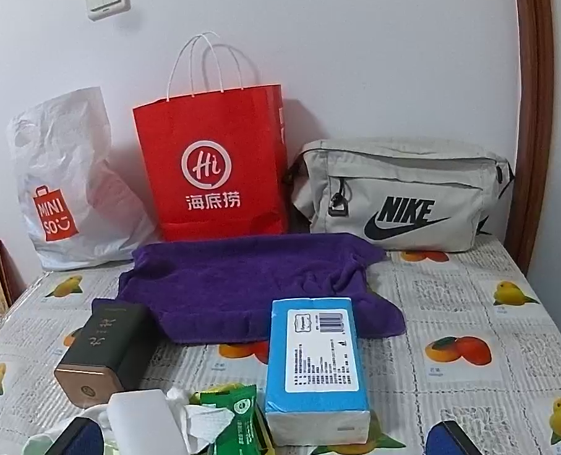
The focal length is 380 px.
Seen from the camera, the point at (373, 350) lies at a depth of 41.9 centimeters.
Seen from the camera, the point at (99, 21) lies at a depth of 63.4 centimeters.
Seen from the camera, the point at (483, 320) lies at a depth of 45.0 centimeters.
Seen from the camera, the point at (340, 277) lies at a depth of 52.7 centimeters.
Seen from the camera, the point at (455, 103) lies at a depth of 66.6 centimeters.
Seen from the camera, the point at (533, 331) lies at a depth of 41.9 centimeters.
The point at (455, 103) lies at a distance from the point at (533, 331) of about 45.1 centimeters.
